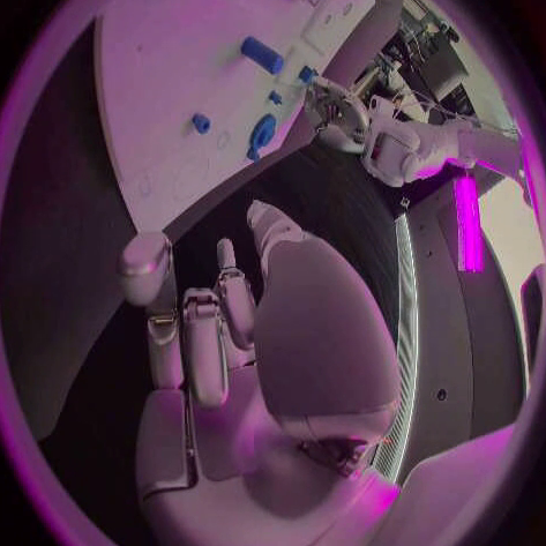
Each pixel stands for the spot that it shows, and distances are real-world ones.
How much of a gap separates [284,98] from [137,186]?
258 mm

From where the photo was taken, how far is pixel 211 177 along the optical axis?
223 millimetres

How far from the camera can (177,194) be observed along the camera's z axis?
0.570 ft

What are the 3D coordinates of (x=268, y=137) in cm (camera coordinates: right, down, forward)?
(-0.7, -20.0, 24.6)

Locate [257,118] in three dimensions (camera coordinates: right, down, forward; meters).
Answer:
(-0.023, -0.200, 0.202)

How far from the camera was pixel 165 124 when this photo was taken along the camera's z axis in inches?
3.52

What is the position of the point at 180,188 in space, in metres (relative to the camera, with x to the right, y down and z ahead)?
(-0.122, -0.090, 0.172)

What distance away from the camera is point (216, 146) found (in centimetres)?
17.5

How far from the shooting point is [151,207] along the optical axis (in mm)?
144

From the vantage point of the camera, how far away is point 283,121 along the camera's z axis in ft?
0.939

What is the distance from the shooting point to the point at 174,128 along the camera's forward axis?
0.332 ft

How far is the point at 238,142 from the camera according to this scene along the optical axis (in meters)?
0.212

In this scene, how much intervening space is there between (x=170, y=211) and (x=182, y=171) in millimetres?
55

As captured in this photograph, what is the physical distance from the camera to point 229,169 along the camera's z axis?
0.252m
